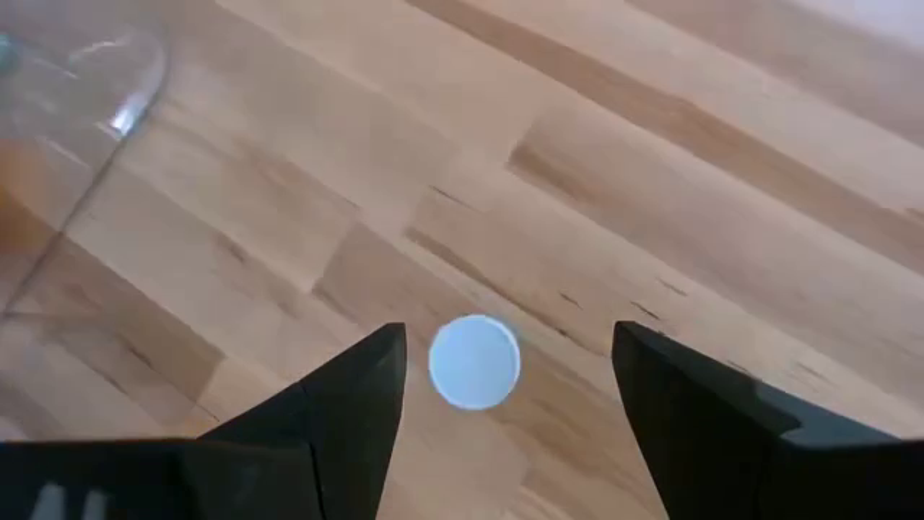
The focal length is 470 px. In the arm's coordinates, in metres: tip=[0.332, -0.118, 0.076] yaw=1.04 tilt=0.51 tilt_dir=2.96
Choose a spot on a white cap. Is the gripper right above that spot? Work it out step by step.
White cap: pixel (472, 348)
Where the gripper would land: (534, 330)
Gap right in the picture ~ -0.013 m
Gap up in the picture ~ -0.003 m
Picture right, in the arm's axes = (cos(yaw), sin(yaw)) = (cos(1.04), sin(1.04)) = (0.506, 0.862)
Picture up, in the arm's axes = (-sin(yaw), cos(yaw)) = (-0.862, 0.506)
Move = gap right * picture right + gap up * picture up = -0.013 * (0.506, 0.862) + (-0.003) * (-0.862, 0.506) = (-0.004, -0.013) m
Goal = tip + move = (0.332, -0.118) + (-0.004, -0.013) = (0.328, -0.131) m
Distance to move = sqrt((-0.004)**2 + (-0.013)**2) = 0.014 m
Lined up (within 0.02 m)? 0.014 < 0.02, so yes
